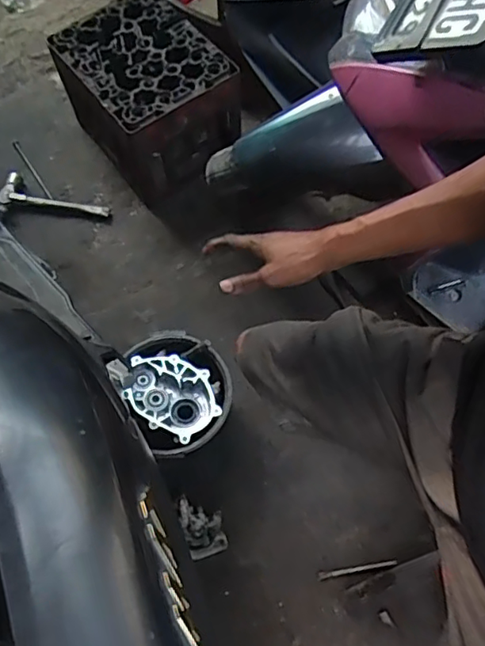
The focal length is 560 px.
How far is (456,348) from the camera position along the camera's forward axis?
59.8cm

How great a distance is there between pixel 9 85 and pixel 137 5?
1.965 ft

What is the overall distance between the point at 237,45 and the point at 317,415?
39.98 inches

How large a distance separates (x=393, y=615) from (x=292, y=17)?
1233mm

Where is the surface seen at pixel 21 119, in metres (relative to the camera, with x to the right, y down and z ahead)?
(-0.640, -0.588, 1.575)

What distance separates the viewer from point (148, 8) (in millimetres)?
1316

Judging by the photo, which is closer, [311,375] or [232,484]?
[311,375]

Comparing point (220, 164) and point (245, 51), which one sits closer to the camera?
point (220, 164)

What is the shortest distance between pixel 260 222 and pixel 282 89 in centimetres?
37.0

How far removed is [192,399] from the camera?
107.2 centimetres

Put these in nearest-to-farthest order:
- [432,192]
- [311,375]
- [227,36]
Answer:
[432,192]
[311,375]
[227,36]

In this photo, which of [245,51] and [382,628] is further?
[245,51]

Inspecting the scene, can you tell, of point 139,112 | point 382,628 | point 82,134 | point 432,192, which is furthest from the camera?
point 82,134

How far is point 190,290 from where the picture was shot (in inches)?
51.17

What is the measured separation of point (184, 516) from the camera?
3.290 ft

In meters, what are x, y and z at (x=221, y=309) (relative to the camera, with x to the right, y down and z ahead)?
(-0.051, -0.031, 1.286)

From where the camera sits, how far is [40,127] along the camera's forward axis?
1.559 meters

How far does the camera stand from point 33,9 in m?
1.985

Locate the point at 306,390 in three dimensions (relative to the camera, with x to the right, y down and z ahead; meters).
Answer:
(0.080, 0.087, 0.715)

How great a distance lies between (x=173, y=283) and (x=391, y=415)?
2.520ft

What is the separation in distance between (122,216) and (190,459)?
2.193 ft

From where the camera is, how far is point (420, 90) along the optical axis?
0.635 meters

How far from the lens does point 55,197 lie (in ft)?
4.714
